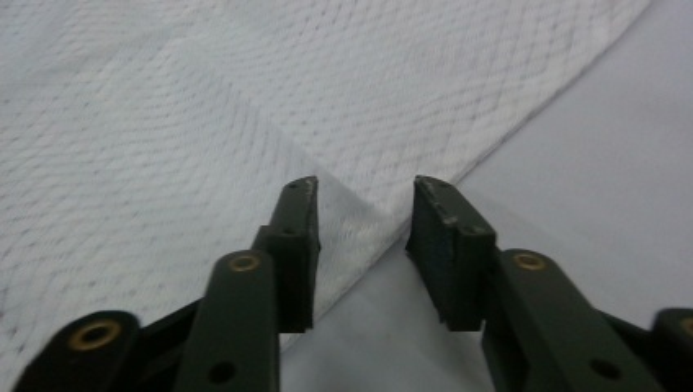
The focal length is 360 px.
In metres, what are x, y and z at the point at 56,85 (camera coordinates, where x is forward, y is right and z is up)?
(0.171, -0.141, 0.053)

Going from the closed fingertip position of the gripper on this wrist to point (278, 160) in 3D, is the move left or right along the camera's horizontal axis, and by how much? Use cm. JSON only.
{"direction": "left", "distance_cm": 3.2}

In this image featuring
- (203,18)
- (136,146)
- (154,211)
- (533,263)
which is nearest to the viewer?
(533,263)

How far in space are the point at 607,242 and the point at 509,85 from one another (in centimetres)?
6.5

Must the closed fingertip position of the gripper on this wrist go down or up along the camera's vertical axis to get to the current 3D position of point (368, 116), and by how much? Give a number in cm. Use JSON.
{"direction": "up", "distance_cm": 3.6}

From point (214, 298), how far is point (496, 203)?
8.9 cm

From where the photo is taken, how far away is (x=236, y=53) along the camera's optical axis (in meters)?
0.166

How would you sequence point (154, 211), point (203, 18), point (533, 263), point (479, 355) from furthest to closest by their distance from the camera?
point (203, 18), point (154, 211), point (479, 355), point (533, 263)

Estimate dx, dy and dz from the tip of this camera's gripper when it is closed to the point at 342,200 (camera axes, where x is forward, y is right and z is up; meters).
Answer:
(-0.004, -0.010, 0.005)

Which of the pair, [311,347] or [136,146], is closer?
[311,347]

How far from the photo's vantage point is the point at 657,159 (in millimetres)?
110

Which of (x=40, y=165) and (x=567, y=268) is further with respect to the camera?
(x=40, y=165)

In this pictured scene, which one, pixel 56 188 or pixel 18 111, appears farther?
pixel 18 111

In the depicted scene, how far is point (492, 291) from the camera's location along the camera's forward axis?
0.229 ft

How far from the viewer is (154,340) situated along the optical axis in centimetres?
6.1

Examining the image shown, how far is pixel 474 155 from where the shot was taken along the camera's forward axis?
4.16 inches

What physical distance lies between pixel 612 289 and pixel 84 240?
6.45 inches

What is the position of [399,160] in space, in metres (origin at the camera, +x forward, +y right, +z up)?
(0.115, 0.017, 0.011)

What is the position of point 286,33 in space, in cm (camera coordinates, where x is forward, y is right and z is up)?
(16.4, -2.7, 7.5)

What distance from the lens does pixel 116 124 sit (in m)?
0.155

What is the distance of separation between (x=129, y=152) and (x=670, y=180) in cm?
19.1

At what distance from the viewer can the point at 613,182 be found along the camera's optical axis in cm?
10.9

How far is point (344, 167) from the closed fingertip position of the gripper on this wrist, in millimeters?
19

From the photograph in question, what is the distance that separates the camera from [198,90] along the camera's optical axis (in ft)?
0.513

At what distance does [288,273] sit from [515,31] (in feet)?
0.446

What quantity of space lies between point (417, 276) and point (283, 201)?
1.74 inches

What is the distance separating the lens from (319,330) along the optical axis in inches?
4.15
